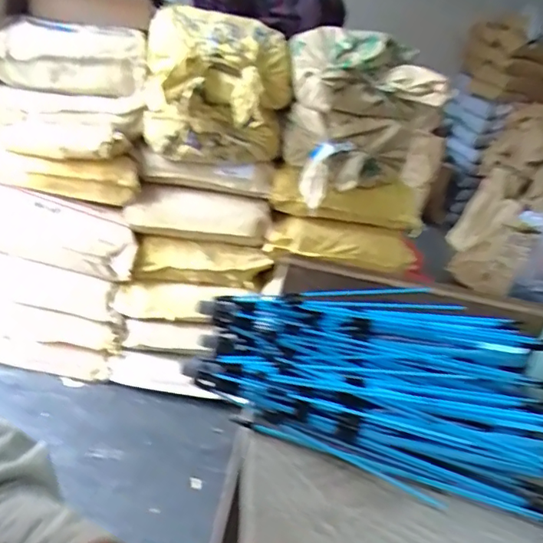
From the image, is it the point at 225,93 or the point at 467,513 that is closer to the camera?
the point at 467,513

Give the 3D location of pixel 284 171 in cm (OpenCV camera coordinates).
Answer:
(3.4, -27.1, 139.4)

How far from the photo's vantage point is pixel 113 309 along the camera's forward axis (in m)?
1.488

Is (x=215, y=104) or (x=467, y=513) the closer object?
(x=467, y=513)

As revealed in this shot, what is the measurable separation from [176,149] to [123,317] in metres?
0.504

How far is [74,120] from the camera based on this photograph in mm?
1292

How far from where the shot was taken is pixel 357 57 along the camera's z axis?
126.5 centimetres

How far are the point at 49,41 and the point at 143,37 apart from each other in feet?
0.757

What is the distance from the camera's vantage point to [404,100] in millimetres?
1367

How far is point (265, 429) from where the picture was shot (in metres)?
0.413

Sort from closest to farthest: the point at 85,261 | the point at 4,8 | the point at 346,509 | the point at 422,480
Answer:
the point at 346,509 < the point at 422,480 < the point at 4,8 < the point at 85,261

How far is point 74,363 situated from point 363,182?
3.264 feet

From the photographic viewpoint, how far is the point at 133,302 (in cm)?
148.2

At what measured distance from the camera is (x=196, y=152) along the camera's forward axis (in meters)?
1.350

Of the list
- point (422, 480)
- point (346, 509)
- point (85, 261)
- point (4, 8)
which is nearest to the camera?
point (346, 509)

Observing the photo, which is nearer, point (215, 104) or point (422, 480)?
point (422, 480)

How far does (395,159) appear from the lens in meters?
1.402

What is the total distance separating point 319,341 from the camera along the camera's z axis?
1.497 ft

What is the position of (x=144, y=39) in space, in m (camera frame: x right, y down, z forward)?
(-0.320, -0.584, 1.298)

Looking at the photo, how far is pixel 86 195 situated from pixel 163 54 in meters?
0.412

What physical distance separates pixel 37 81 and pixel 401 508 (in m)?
1.294

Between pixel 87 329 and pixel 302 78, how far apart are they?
919 millimetres

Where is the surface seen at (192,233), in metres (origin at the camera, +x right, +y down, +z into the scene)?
(-0.219, -0.106, 1.437)
